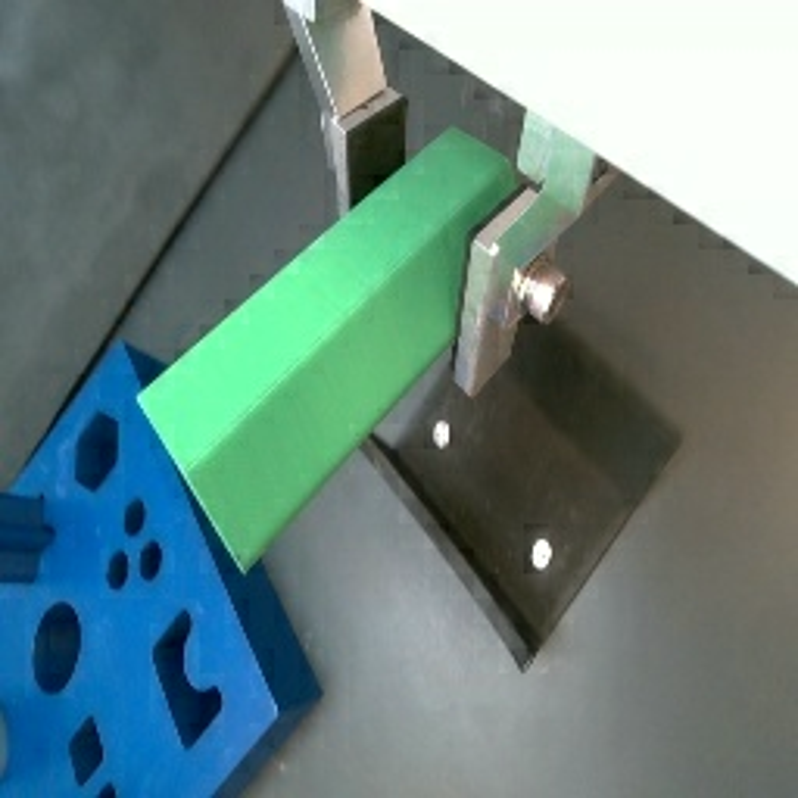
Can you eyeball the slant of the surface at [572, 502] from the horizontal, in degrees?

roughly 0 deg

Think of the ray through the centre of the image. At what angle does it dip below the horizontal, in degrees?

roughly 65 deg

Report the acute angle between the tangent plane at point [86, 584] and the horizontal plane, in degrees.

roughly 0 deg

